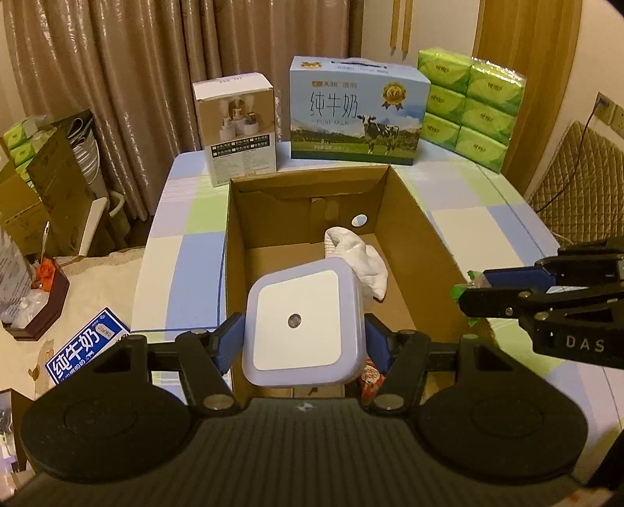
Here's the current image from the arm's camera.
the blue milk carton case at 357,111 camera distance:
51.7 centimeters
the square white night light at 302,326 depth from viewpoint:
12.8 centimeters
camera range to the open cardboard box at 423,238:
30.7 centimeters
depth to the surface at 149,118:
122.5 centimeters
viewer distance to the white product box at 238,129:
47.0 centimeters
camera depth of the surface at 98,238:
99.5 centimeters
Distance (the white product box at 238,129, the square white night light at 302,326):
43.5 centimeters
